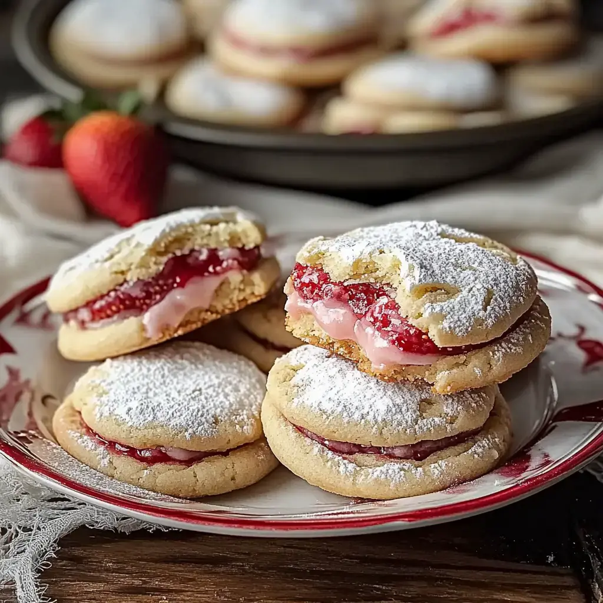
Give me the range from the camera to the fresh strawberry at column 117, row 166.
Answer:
49.3 centimetres
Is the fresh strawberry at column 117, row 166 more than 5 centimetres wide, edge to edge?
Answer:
no
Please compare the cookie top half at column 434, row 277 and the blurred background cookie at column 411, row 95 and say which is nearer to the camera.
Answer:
the cookie top half
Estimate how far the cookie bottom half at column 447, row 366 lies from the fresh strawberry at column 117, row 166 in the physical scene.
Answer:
21.8 centimetres
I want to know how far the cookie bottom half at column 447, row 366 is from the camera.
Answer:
31.3 centimetres
